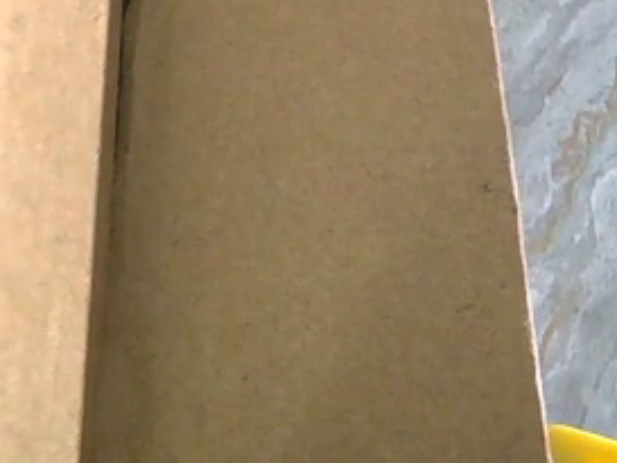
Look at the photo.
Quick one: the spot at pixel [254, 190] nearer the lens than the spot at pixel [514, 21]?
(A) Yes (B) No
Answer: A
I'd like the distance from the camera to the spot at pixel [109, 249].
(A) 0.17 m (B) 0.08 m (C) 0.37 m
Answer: B
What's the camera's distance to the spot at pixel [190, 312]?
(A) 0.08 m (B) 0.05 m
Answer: A
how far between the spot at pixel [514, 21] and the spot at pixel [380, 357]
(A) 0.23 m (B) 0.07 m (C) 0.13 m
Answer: A
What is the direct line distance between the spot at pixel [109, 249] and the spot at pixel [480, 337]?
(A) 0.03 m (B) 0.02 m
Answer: A
